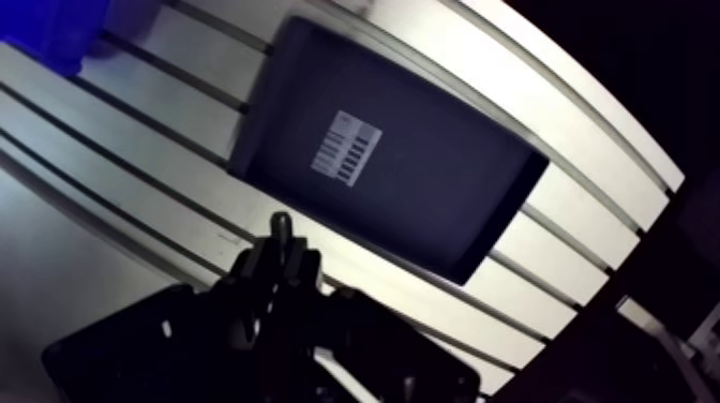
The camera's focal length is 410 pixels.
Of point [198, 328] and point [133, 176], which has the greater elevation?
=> point [198, 328]
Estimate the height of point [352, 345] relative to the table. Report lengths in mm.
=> 214
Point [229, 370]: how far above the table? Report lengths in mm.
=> 238
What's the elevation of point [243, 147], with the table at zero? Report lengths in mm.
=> 34
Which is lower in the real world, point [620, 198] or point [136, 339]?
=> point [620, 198]
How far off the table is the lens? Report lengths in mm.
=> 305
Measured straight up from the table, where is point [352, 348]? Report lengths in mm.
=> 214
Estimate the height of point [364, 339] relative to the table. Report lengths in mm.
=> 217
